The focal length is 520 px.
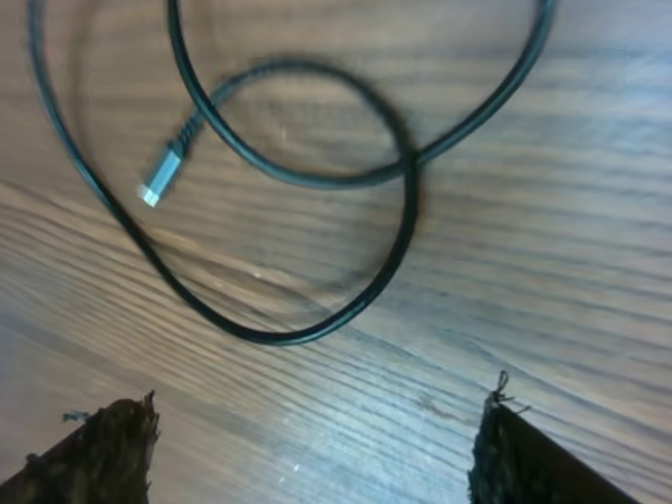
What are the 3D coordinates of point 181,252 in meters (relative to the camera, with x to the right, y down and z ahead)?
(-0.067, 0.000, 0.222)

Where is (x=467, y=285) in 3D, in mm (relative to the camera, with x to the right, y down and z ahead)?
(47, 12, 185)

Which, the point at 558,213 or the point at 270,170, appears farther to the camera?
the point at 270,170

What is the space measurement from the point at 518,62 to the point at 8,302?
26.6cm

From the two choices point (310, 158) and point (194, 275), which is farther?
point (194, 275)

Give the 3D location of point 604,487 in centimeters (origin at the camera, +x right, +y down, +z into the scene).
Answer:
(3.3, 2.9, 6.5)

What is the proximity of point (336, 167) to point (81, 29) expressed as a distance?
128 millimetres

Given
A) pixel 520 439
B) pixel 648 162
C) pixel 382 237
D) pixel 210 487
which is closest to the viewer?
pixel 520 439

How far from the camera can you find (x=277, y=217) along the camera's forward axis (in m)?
0.203

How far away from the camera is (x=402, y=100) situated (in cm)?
17.8

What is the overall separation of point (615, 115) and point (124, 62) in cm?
18.6

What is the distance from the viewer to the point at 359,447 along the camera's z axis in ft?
0.705

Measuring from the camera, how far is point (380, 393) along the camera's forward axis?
0.206m

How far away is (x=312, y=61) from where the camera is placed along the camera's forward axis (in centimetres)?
18.5

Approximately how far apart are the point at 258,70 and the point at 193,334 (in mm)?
117

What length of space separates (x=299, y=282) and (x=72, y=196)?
11.8 centimetres

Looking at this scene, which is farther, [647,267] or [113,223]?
[113,223]

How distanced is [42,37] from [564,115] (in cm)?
21.7

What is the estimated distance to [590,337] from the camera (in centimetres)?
17.6

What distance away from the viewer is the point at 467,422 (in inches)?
7.76

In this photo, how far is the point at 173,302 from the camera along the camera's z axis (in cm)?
22.9

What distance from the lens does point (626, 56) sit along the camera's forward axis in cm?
15.5

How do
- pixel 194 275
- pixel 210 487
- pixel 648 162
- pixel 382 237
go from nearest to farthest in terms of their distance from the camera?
pixel 648 162 < pixel 382 237 < pixel 194 275 < pixel 210 487
